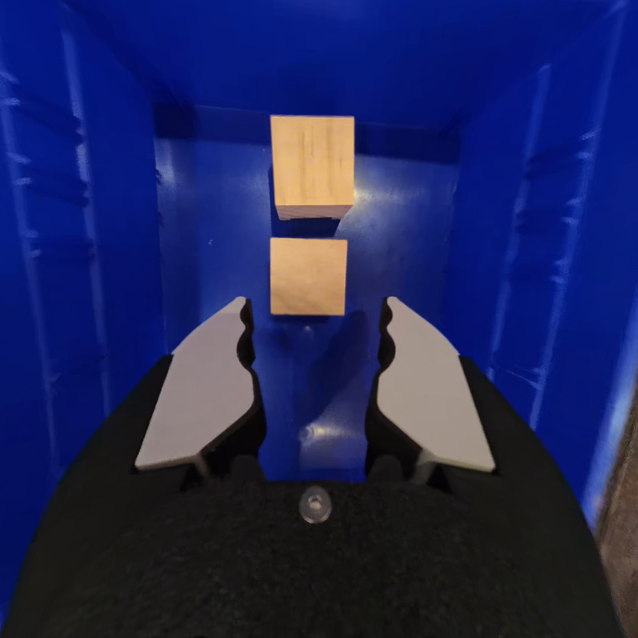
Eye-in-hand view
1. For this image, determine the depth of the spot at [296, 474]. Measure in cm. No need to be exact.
Roughly 20 centimeters.
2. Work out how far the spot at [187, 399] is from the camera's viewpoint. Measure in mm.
The spot at [187, 399] sits about 74 millimeters away.
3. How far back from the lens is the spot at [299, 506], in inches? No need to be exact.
Estimated at 2 inches.
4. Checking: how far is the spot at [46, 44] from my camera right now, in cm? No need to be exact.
Depth: 9 centimeters.
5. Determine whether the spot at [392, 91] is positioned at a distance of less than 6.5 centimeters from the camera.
Nope
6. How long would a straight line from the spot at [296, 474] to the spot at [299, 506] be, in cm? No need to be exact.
Approximately 17 centimeters.
